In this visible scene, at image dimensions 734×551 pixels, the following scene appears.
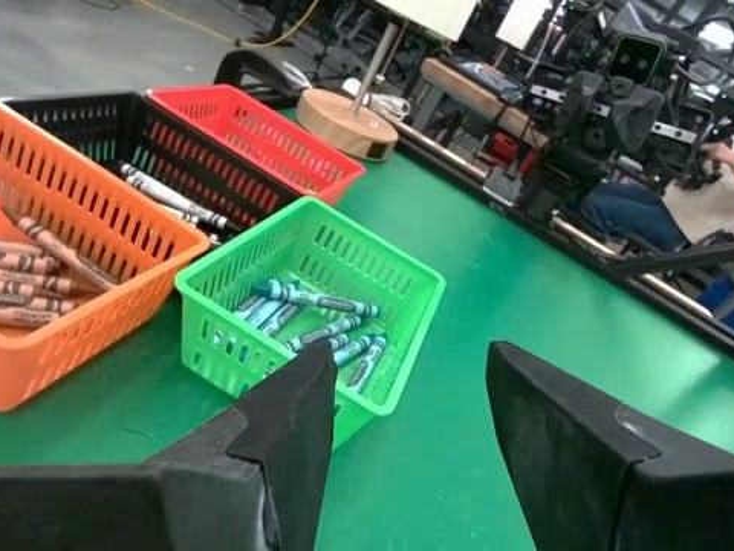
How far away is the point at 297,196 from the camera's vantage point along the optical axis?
0.355m

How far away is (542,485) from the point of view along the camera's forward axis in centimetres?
8.0

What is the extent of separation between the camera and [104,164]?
362mm

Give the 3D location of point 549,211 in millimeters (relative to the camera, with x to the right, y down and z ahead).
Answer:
(265, -92, 721)

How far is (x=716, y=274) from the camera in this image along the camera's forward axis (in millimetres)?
3413

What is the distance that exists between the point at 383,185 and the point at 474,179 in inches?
8.43

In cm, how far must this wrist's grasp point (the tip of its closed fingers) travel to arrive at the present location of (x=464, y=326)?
32.6

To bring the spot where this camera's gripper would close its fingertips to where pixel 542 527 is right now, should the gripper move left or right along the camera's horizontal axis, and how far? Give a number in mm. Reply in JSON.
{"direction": "right", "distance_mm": 19}

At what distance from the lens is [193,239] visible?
10.14 inches

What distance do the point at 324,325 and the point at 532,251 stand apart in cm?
42.8

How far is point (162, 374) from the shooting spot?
25.1 centimetres

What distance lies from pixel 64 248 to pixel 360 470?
0.197 metres

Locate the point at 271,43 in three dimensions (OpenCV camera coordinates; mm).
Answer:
(-702, -1697, 3629)

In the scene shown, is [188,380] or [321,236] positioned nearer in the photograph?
[188,380]

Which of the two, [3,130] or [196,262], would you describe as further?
[3,130]

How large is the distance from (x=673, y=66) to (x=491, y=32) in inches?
82.65

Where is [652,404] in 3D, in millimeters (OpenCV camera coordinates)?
(274, 125, 474)

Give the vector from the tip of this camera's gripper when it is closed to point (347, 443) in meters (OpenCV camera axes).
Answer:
(-0.020, 0.071, 0.160)

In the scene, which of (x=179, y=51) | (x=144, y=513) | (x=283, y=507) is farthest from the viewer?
(x=179, y=51)

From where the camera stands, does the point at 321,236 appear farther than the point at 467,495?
Yes

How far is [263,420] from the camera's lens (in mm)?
70

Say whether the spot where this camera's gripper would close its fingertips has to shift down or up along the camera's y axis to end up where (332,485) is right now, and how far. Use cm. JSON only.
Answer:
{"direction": "down", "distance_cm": 8.4}

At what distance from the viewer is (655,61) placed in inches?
20.45

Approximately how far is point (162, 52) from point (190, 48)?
317 millimetres

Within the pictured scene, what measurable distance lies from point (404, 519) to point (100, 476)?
9.51 inches

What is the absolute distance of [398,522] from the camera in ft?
0.801

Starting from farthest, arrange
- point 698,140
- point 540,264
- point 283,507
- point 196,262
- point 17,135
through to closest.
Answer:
1. point 540,264
2. point 698,140
3. point 17,135
4. point 196,262
5. point 283,507
